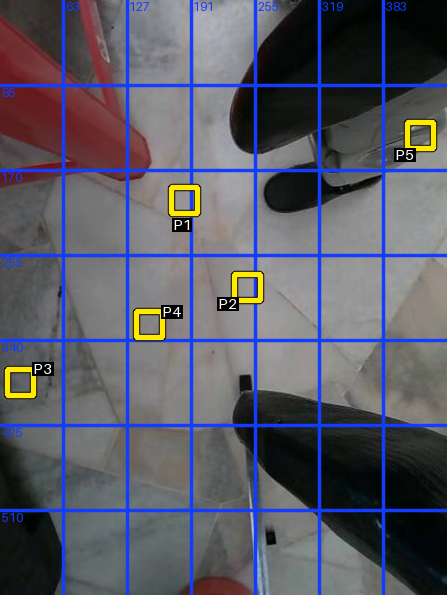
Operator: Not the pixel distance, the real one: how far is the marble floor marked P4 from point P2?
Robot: 18.4 cm
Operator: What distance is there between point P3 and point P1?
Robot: 45.3 cm
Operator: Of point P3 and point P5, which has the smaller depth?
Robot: point P5
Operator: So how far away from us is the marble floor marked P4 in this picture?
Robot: 66.9 cm
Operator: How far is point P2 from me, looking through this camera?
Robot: 65.1 cm
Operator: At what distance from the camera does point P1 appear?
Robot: 62.7 cm
